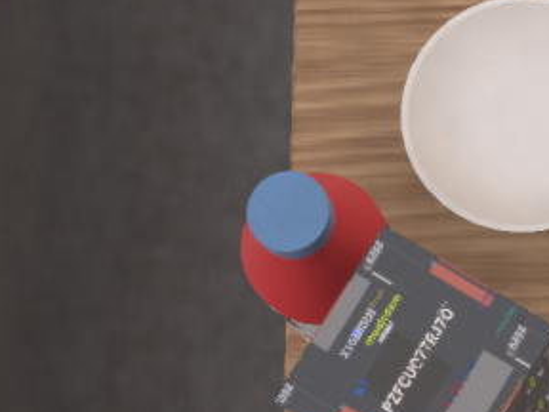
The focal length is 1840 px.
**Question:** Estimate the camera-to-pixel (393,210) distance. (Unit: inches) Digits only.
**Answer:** 33.5

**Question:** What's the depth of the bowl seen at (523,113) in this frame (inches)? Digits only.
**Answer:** 33.3

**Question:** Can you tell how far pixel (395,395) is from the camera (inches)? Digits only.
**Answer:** 24.5

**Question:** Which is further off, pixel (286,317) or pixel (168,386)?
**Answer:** pixel (168,386)

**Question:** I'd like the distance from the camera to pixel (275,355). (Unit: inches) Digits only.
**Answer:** 54.0

